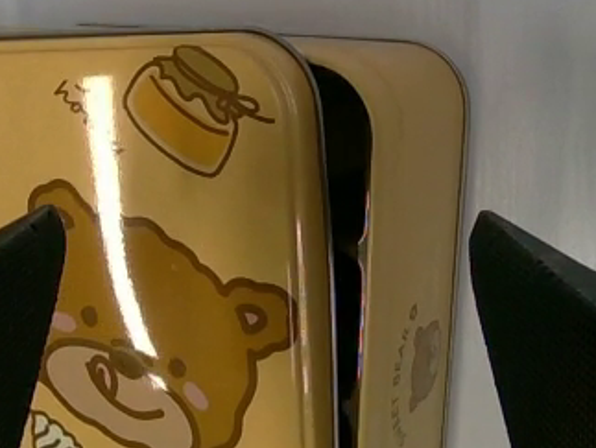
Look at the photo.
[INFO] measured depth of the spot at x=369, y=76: 16.8 centimetres
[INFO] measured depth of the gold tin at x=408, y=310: 19.8 centimetres
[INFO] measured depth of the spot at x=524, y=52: 19.6 centimetres
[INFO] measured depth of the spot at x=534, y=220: 20.7 centimetres
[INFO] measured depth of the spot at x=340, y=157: 16.9 centimetres
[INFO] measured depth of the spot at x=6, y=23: 31.2 centimetres
